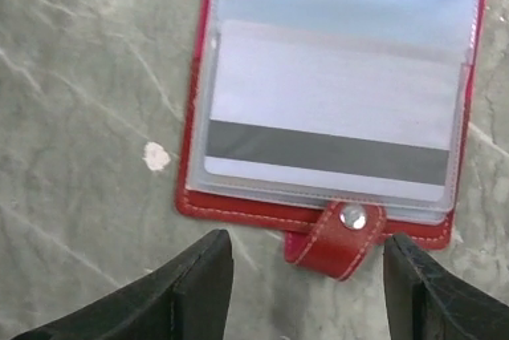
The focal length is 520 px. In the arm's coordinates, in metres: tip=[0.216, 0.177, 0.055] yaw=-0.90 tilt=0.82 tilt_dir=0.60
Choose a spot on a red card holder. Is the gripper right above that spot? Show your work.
Red card holder: at (326, 245)
Spot straight below the gripper: (309, 218)
Error right in the image: about 0.006 m
Error up in the image: about -0.009 m
Image right, in the arm's axes = (cos(yaw), sin(yaw)) = (cos(-0.90), sin(-0.90)) = (0.622, -0.783)
Image up, in the arm's axes = (-sin(yaw), cos(yaw)) = (0.783, 0.622)
Move = error right * image right + error up * image up = 0.006 * (0.622, -0.783) + (-0.009) * (0.783, 0.622) = (-0.003, -0.010) m
New position = tip + move = (0.216, 0.177) + (-0.003, -0.010) = (0.213, 0.167) m
Distance to move = sqrt((-0.003)^2 + (-0.010)^2) = 0.010 m
Lined up (within 0.02 m)? 0.010 < 0.02, so yes
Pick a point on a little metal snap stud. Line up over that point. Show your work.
Little metal snap stud: at (353, 215)
Spot straight below the gripper: (309, 218)
Error right in the image: about 0.015 m
Error up in the image: about 0.002 m
Image right, in the arm's axes = (cos(yaw), sin(yaw)) = (cos(-0.90), sin(-0.90)) = (0.622, -0.783)
Image up, in the arm's axes = (-sin(yaw), cos(yaw)) = (0.783, 0.622)
Move = error right * image right + error up * image up = 0.015 * (0.622, -0.783) + 0.002 * (0.783, 0.622) = (0.011, -0.011) m
New position = tip + move = (0.216, 0.177) + (0.011, -0.011) = (0.227, 0.166) m
Distance to move = sqrt(0.011^2 + (-0.011)^2) = 0.016 m
Lined up before the move (within 0.02 m)? 0.016 < 0.02, so yes
